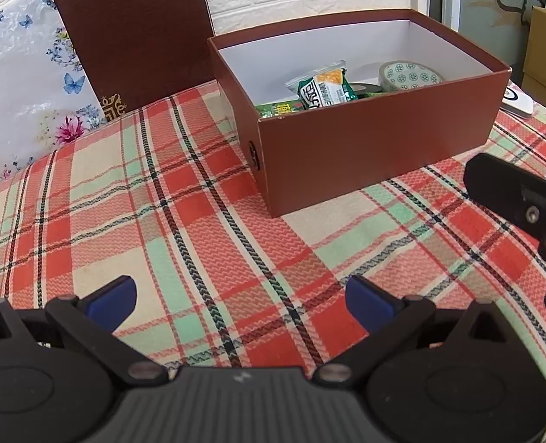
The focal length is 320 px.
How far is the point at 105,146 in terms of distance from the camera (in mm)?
389

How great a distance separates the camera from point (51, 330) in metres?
0.075

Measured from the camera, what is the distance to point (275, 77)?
1.216ft

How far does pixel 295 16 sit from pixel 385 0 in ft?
0.769

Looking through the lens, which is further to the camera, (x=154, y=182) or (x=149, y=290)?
(x=154, y=182)

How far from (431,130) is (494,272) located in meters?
0.140

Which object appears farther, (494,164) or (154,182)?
(154,182)

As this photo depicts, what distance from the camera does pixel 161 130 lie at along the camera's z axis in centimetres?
39.0

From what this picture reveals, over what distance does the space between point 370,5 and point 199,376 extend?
70.8cm

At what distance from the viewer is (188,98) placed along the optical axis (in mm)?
429

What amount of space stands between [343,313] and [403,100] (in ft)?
0.543

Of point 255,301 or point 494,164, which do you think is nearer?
point 494,164

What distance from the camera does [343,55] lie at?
0.376 metres

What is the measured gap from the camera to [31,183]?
0.361 meters

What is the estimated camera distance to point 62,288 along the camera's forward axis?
25.3 cm

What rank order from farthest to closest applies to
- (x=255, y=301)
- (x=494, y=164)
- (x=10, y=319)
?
1. (x=255, y=301)
2. (x=494, y=164)
3. (x=10, y=319)

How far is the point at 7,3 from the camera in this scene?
25.4 cm

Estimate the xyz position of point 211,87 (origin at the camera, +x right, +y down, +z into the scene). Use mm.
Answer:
(-89, -200, 446)

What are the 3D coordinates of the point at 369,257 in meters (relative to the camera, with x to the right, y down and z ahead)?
(0.077, 0.029, 0.248)

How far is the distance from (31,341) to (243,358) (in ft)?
0.550

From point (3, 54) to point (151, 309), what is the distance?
1.388 ft

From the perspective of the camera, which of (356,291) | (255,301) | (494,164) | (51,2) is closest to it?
(494,164)

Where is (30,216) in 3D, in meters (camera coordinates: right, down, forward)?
(-0.299, -0.002, 0.318)
